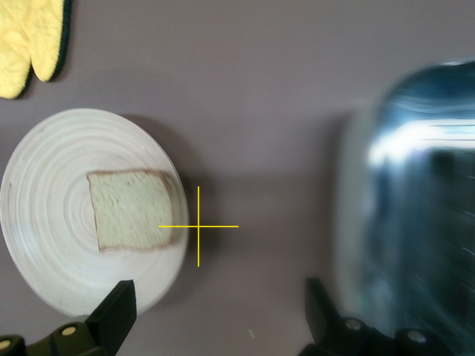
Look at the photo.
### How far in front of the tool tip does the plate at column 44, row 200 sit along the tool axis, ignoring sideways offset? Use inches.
11.3 inches

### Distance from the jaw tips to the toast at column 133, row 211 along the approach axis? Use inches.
9.5 inches

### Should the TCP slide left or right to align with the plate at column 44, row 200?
left

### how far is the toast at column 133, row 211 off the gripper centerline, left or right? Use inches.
5.3 inches to the left

